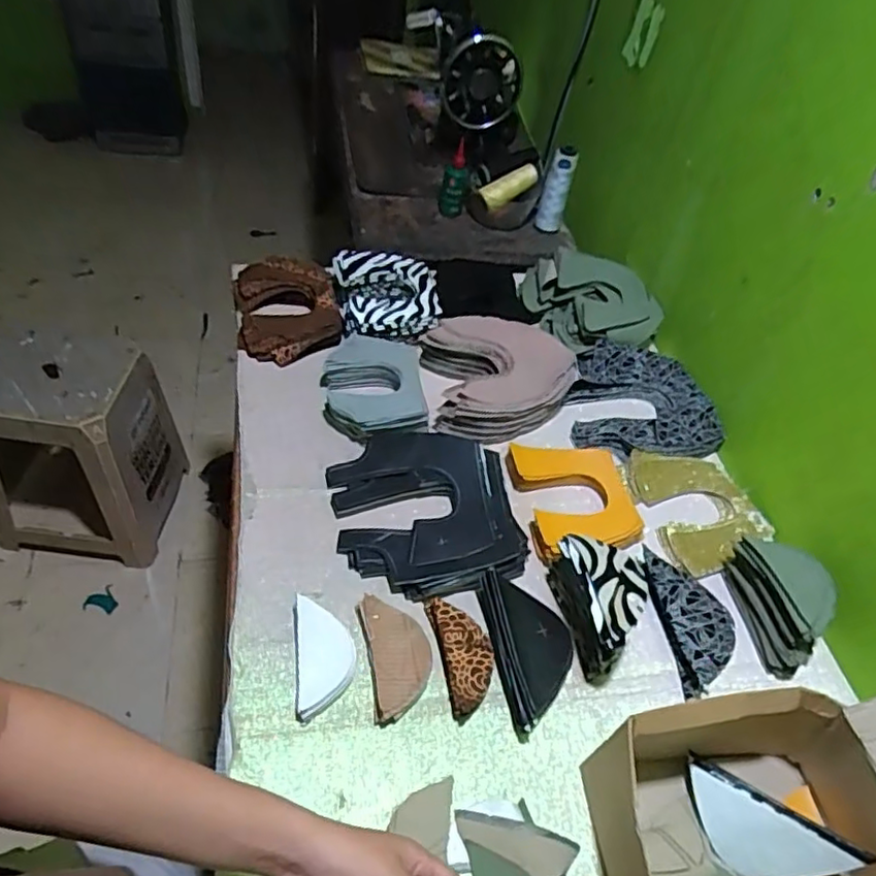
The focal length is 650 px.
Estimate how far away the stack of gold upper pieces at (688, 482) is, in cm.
76.5
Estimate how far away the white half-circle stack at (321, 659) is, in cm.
59.3
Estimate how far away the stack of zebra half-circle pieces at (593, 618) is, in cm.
62.7
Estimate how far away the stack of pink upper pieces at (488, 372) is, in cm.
83.8
